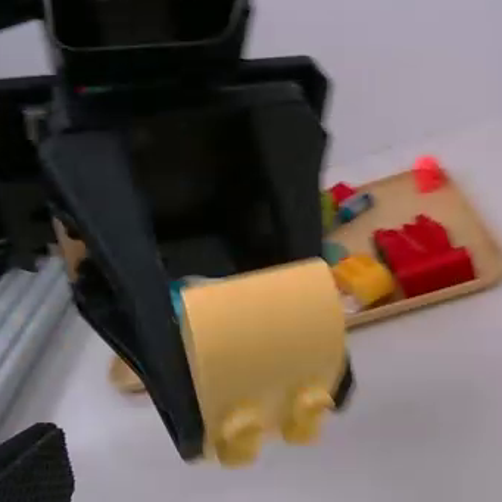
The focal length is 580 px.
Q1. In the approach direction, what's the distance between the fingertips and the block at <265, 343>? A rough figure will do.
A1. Around 3 centimetres.

Q2. The block at <265, 343> — left of the gripper or not? (yes/no)
A2. Yes.

